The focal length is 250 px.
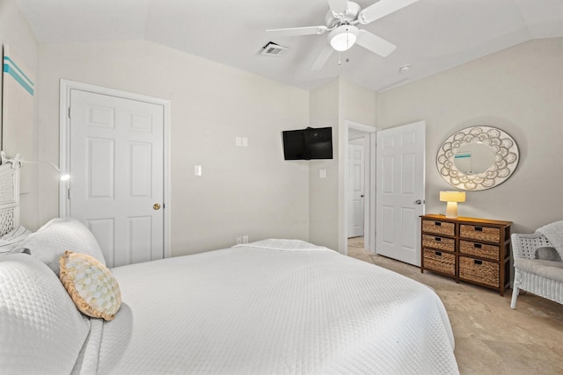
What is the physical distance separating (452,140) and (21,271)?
3.94m

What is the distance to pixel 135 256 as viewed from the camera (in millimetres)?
2502

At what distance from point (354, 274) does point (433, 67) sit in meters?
3.09

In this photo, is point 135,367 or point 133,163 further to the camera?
point 133,163

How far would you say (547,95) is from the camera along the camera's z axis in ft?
8.29

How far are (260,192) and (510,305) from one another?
2855 millimetres

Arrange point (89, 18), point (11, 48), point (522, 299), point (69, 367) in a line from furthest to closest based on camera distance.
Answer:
point (522, 299) → point (89, 18) → point (11, 48) → point (69, 367)

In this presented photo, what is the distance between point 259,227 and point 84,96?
7.60 feet

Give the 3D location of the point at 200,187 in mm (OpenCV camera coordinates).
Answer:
(-955, 0, 2893)

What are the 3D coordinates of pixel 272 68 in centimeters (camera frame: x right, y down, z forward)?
(-12, -152, 313)

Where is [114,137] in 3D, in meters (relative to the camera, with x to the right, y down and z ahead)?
(-1.61, -0.48, 2.38)

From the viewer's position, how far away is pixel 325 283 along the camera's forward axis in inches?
54.3

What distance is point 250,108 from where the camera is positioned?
3.27 meters

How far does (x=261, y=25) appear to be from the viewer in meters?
2.31

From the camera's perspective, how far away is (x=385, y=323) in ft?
3.36

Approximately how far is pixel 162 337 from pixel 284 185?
2816 millimetres

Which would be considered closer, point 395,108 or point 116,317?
point 116,317

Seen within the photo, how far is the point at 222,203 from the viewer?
3057 millimetres

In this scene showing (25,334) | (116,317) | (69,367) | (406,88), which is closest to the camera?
(25,334)

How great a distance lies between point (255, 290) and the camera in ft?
4.32

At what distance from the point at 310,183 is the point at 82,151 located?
2794mm

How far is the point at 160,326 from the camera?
3.27 feet

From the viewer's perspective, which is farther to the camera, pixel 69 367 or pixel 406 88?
pixel 406 88
